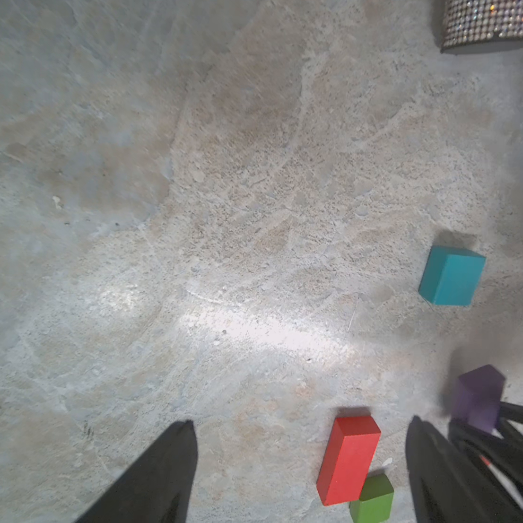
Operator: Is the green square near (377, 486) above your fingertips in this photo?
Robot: no
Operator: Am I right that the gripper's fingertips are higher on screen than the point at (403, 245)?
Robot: no
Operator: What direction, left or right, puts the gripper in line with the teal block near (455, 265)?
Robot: right
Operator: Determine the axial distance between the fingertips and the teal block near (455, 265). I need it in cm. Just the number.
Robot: 9.5
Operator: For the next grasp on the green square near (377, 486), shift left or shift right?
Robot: right
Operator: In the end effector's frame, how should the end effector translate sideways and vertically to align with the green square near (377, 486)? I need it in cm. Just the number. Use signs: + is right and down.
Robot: 5.6, 16.7
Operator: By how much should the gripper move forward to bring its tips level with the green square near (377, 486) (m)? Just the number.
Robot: 0.076
